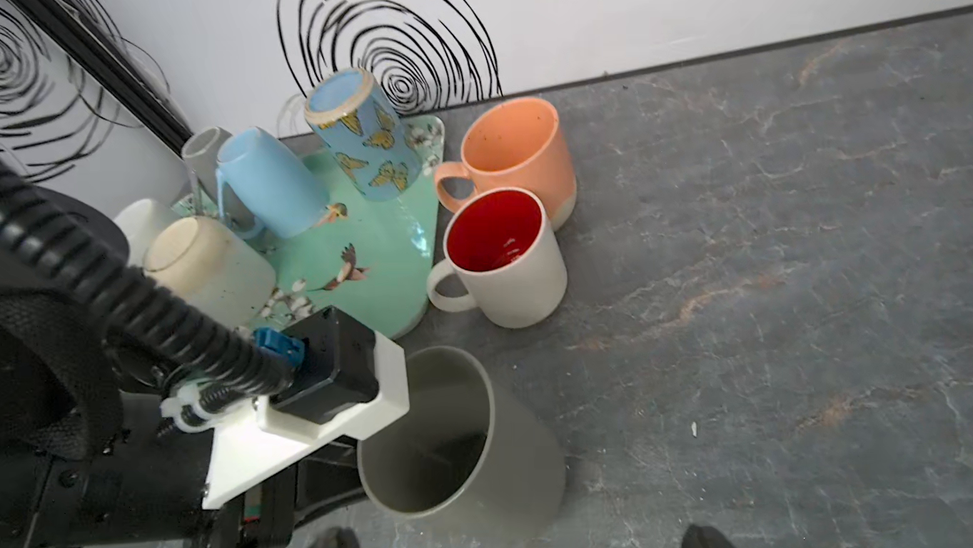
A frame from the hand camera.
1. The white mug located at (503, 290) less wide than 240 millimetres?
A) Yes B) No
A
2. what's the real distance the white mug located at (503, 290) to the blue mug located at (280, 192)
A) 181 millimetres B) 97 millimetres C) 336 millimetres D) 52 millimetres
C
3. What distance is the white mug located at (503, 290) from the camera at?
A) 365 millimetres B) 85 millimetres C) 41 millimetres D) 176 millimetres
A
